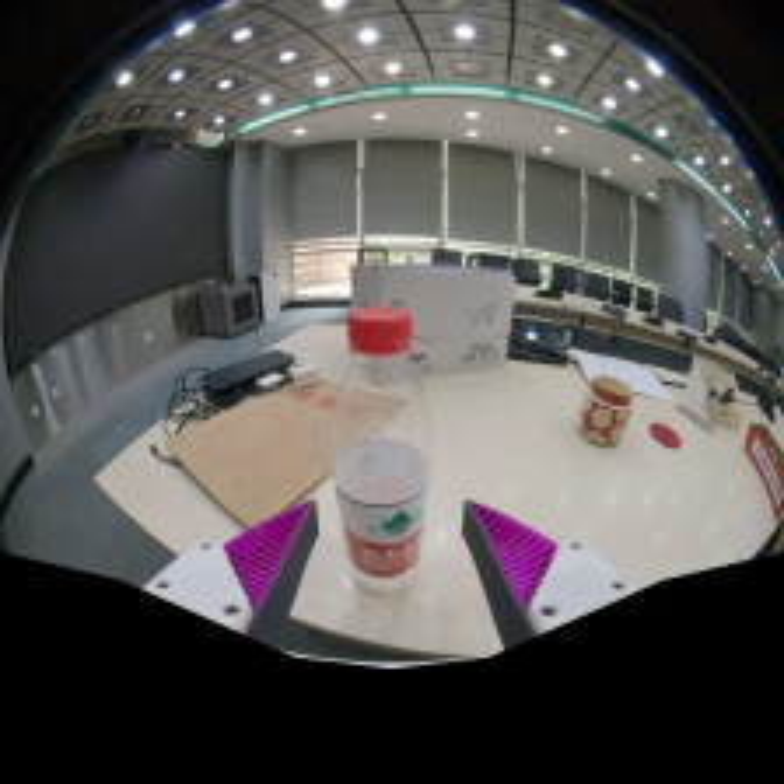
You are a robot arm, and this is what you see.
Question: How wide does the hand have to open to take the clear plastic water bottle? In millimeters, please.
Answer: 52 mm.

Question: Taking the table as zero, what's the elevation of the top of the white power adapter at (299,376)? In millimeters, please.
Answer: 36 mm.

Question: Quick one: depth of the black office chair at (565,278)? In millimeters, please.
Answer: 4289 mm.

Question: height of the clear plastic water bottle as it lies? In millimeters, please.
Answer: 222 mm.

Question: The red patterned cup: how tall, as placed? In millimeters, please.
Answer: 92 mm.

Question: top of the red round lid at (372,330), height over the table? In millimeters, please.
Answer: 223 mm.

